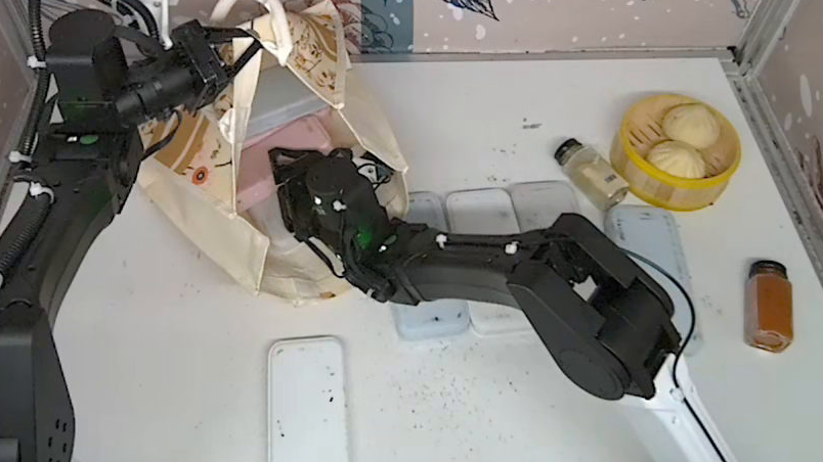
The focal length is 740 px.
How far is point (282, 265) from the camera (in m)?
0.97
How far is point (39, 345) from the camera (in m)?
0.46
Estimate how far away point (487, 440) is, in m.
0.84
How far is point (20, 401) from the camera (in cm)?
45.2
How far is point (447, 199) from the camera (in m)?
1.03
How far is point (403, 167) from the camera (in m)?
0.88
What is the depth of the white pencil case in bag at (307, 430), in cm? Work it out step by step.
Edge pixels: (267, 432), (347, 429)
True size ≈ 8.9 cm
Size in pixels = √((347 - 267)² + (432 - 429)²) = 80 px
Depth = focal length · true size / size in pixels = 740 · 8.9 / 80 = 82.3 cm
